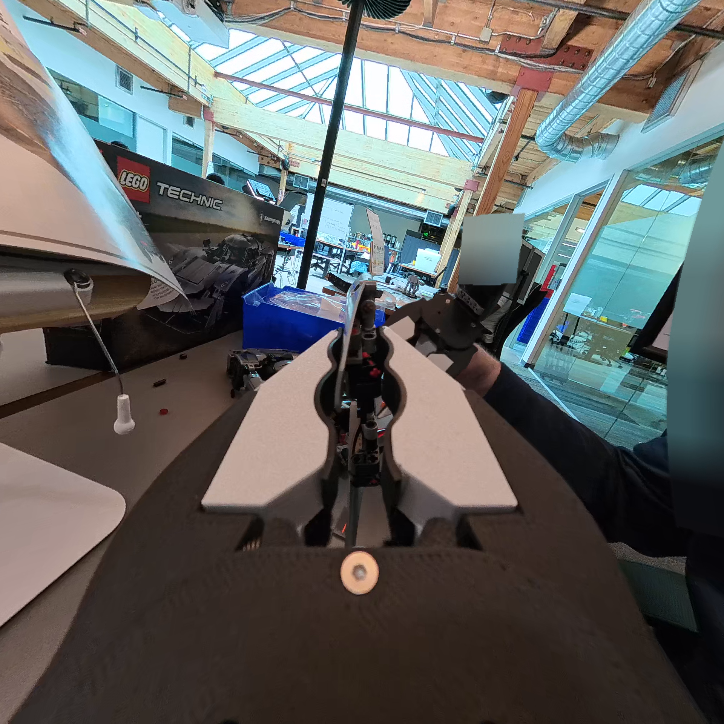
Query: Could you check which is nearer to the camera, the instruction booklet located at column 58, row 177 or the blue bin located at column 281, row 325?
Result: the instruction booklet
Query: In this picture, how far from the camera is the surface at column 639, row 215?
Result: 3.38 m
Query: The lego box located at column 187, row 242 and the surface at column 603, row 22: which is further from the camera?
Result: the surface at column 603, row 22
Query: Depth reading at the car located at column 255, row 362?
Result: 0.42 m
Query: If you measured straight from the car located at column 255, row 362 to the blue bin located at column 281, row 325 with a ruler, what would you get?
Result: 0.14 m
